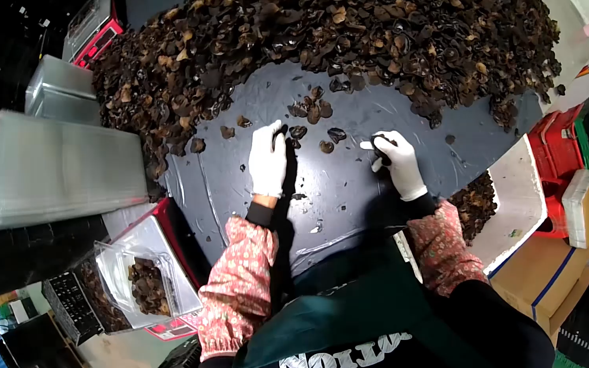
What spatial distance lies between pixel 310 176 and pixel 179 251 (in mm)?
321

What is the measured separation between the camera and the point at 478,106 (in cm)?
44.6

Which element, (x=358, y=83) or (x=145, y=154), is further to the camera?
(x=145, y=154)

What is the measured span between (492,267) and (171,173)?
1.026 m

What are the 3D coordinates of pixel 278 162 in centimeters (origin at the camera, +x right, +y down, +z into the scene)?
(-2.8, -3.6, 41.2)

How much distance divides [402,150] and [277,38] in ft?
1.118

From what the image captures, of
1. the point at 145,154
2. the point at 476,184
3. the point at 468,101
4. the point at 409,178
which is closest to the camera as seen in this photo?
the point at 409,178

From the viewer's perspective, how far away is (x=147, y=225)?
16.95 inches

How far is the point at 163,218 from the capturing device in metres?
0.463

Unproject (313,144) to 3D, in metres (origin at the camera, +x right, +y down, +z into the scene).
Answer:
(0.038, -0.081, 0.496)

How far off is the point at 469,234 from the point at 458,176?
488 mm

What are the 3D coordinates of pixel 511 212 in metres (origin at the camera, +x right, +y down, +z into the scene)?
(0.990, 0.142, 0.771)

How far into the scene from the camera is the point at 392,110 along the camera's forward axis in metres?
0.475

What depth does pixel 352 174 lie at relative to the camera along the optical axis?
1.604ft

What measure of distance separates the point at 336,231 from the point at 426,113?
320 millimetres

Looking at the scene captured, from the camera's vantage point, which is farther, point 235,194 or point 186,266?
point 235,194

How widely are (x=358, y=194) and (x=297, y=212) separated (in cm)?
13.3

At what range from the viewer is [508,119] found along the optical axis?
41.4 cm

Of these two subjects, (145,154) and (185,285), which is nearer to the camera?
(185,285)

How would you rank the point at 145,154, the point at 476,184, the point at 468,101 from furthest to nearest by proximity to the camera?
the point at 476,184, the point at 145,154, the point at 468,101

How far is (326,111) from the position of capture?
486 millimetres

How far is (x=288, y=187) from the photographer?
0.509m

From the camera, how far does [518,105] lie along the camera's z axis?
0.416 metres
